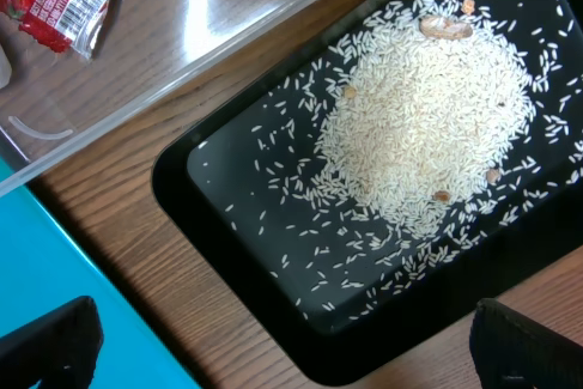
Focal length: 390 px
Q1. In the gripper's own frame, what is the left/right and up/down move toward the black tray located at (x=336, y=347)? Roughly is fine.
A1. right 4 cm, then down 15 cm

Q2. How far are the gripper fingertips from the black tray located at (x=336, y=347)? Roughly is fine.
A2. 20 cm

